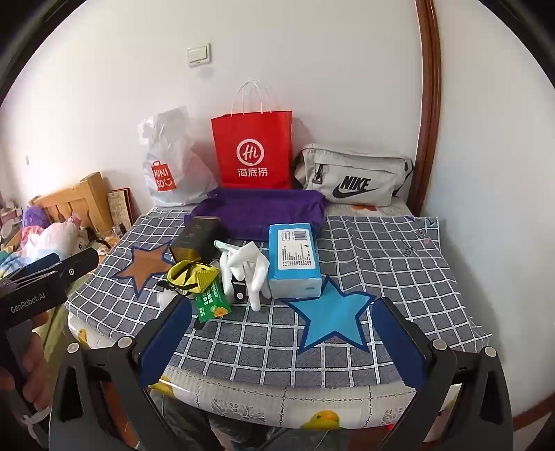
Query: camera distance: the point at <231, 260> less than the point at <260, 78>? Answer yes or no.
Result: Yes.
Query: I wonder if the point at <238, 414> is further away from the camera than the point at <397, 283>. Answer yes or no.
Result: No.
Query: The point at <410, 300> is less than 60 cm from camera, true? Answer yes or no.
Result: Yes.
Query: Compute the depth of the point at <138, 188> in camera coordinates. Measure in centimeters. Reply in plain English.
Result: The image puts the point at <138, 188> at a depth of 83 cm.
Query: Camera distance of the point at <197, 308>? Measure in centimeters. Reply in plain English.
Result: From the viewpoint of this photo, the point at <197, 308> is 32 cm away.
